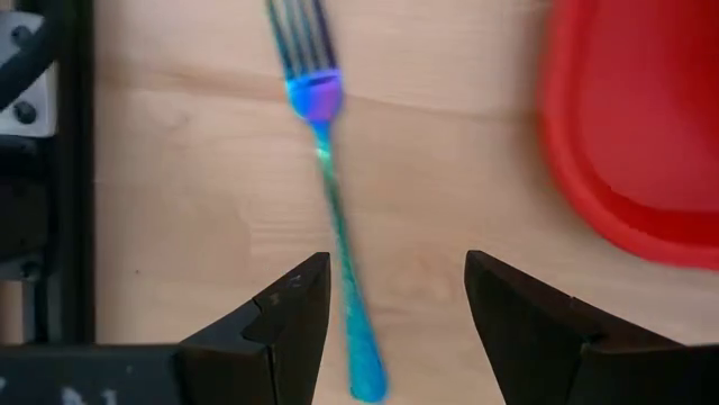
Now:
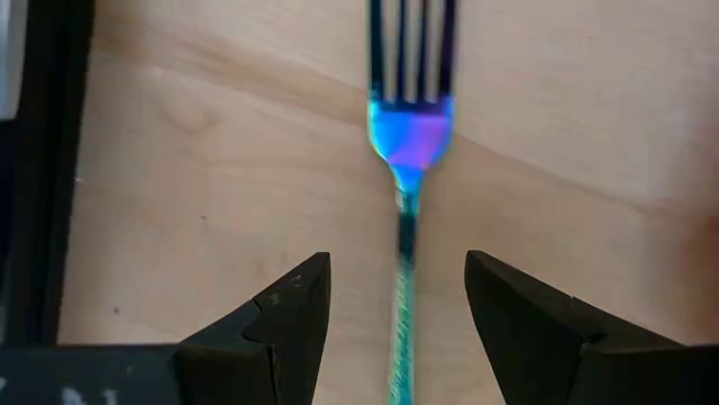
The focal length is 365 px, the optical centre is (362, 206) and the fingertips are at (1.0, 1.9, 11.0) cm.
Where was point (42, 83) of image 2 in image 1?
[68, 113]
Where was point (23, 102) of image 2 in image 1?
[58, 127]
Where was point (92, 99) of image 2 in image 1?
[101, 122]
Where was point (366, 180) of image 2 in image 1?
[294, 139]
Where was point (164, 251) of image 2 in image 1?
[166, 219]
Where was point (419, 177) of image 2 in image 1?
[327, 126]
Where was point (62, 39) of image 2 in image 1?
[77, 83]
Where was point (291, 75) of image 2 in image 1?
[232, 77]
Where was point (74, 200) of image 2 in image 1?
[96, 197]
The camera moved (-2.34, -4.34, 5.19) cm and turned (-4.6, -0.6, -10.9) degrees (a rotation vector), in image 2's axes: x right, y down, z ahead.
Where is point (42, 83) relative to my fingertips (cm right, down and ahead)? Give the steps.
In image 1: (68, 113)
Lens distortion: small
Corrected for the turn = (68, 113) rotated by (4.6, 0.6, 10.9) degrees = (92, 27)
Shift in y = 27 - 83 = -56 px
Pixels from centre = 27 - 206 = -179 px
Depth = (focal length * move down - pixels from centre * move ahead) / shift = (365 * (-4.34) - (-179) * 5.19) / (-56) = (-1584.1 - (-929.01)) / (-56) = -655.09 / (-56) = 11.7 cm
Right of the camera = (x - centre x) * depth / focal length = (42 - 362) * 11.7 / 365 = -10.3 cm
Down from the camera = (y - centre y) * depth / focal length = (83 - 206) * 11.7 / 365 = -3.9 cm
Offset = (right, down, depth) - fingertips = (-10.3, -3.9, 11.7) - (1.0, 1.9, 11.0) = (-11.3, -5.8, 0.7) cm
Between the fingers? no
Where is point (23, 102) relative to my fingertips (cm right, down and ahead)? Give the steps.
In image 1: (58, 127)
Lens distortion: small
Corrected for the turn = (58, 127) rotated by (4.6, 0.6, 10.9) degrees = (80, 39)
Shift in y = 39 - 102 = -63 px
Pixels from centre = 39 - 206 = -167 px
Depth = (focal length * move down - pixels from centre * move ahead) / shift = (365 * (-4.34) - (-167) * 5.19) / (-63) = (-1584.1 - (-866.73)) / (-63) = -717.37 / (-63) = 11.4 cm
Right of the camera = (x - centre x) * depth / focal length = (23 - 362) * 11.4 / 365 = -10.6 cm
Down from the camera = (y - centre y) * depth / focal length = (102 - 206) * 11.4 / 365 = -3.2 cm
Offset = (right, down, depth) - fingertips = (-10.6, -3.2, 11.4) - (1.0, 1.9, 11.0) = (-11.6, -5.1, 0.4) cm
Between the fingers? no
